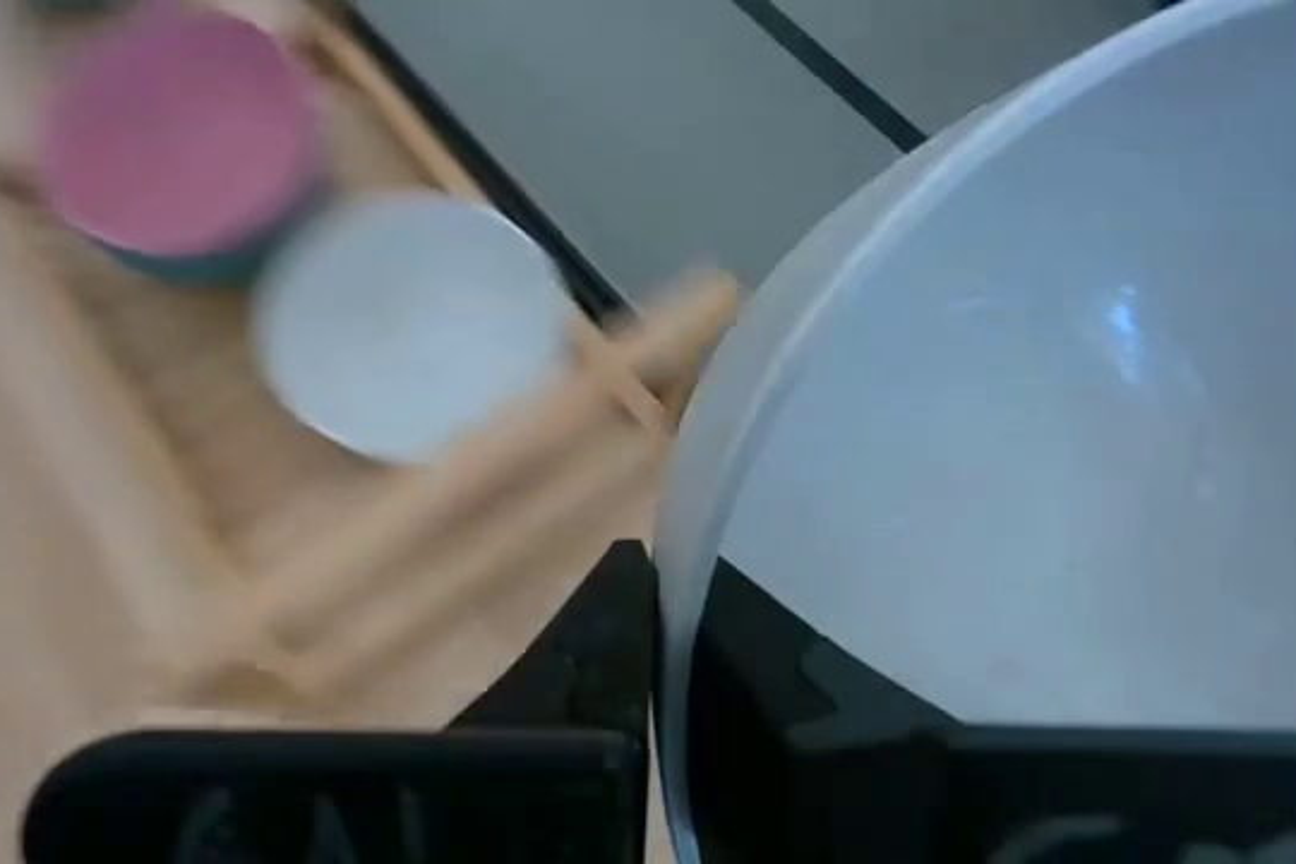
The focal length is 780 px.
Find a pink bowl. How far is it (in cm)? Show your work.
Position in the image: (183, 142)
Opposite edges: (44, 134), (315, 134)
Span in pixels = 315 - 44 = 271 px
Real span ~ 15.0 cm
Depth = focal length * real span / span in pixels = 780 * 15.0 / 271 = 43.2 cm
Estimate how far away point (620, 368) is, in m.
0.284
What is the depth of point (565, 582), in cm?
41.9
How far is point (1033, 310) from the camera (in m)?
0.116
